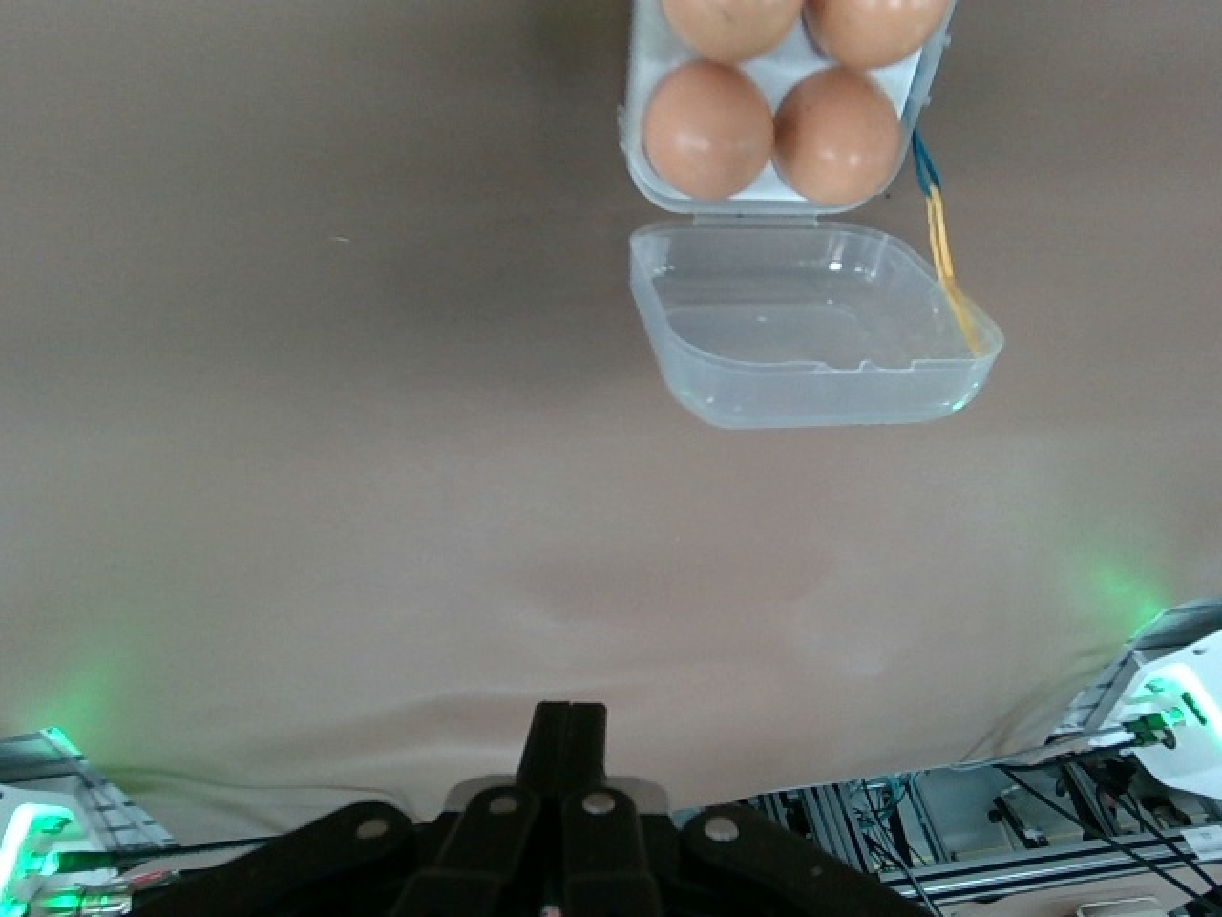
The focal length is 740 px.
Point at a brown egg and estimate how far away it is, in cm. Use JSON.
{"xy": [707, 132], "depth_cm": 23.7}
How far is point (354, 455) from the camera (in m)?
0.377
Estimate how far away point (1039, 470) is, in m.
0.470
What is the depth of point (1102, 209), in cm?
34.0
